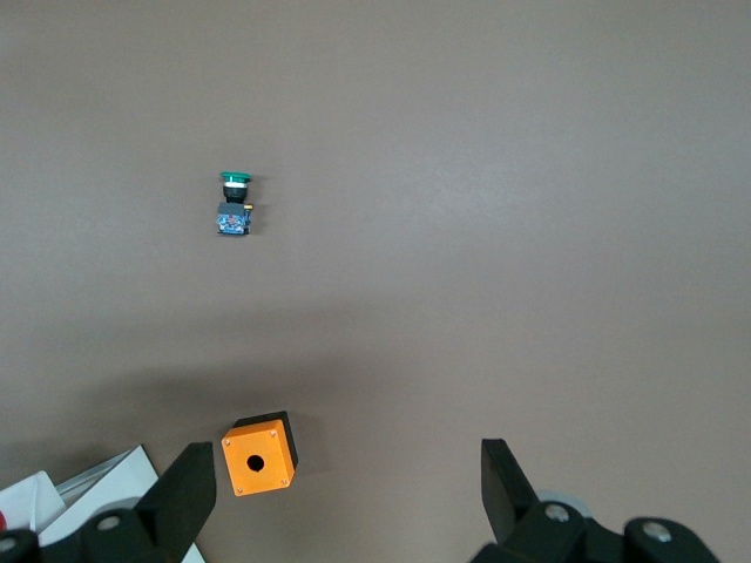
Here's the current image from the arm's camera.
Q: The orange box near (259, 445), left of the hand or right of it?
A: Left.
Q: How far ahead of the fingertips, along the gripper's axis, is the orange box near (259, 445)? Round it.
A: That'd be 38 centimeters.
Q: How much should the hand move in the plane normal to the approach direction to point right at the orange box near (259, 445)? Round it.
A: It's 13 centimeters left and 19 centimeters down.
